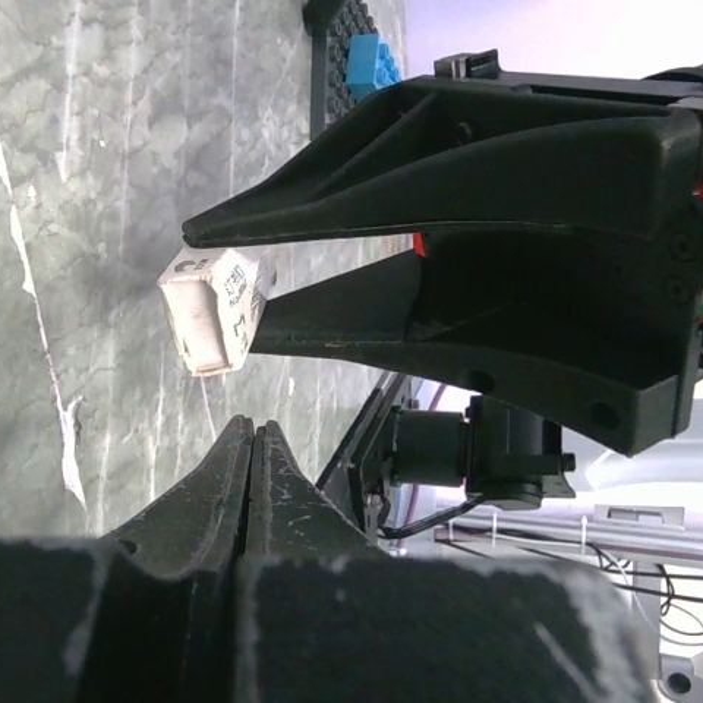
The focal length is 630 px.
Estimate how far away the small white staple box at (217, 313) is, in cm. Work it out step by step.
Actual size: about 3.4 cm
Endpoints: (216, 249), (219, 373)
Size in pixels = sqrt((219 - 216)^2 + (373 - 249)^2) = 124 px
Depth = focal length * actual size / size in pixels = 630 * 3.4 / 124 = 17.3 cm
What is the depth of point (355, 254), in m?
0.446
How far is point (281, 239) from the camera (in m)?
0.168
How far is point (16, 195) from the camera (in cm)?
16.4
